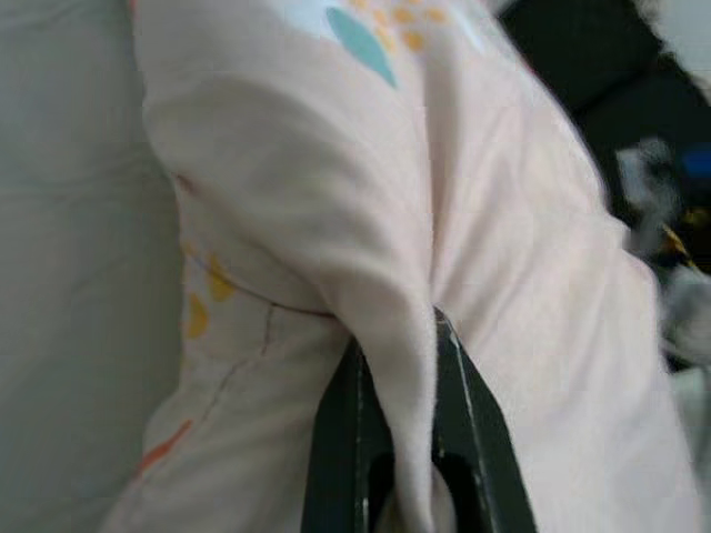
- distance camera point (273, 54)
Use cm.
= 9.9
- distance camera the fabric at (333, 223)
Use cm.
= 8.6
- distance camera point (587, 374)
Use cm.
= 13.1
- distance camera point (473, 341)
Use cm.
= 10.7
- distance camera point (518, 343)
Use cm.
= 11.6
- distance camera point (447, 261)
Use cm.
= 11.2
